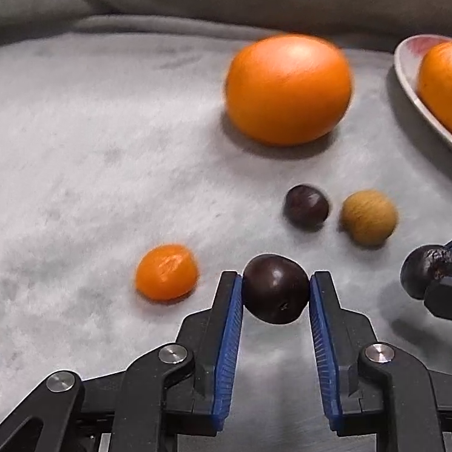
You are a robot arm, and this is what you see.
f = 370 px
Planning a pinch grasp: is the small orange fruit located at [288, 88] narrower than the 5 inches finger gap? Yes or no?
Answer:
yes
Looking at the dark round fruit located at [275, 283], how wide is it?
Answer:
0.8 inches
Given the small orange fruit located at [288, 88] and the dark round fruit located at [275, 283], return the one farther from the camera.
Answer:
the small orange fruit
distance camera the grey blanket located at [11, 192]
Answer:
6.5 inches
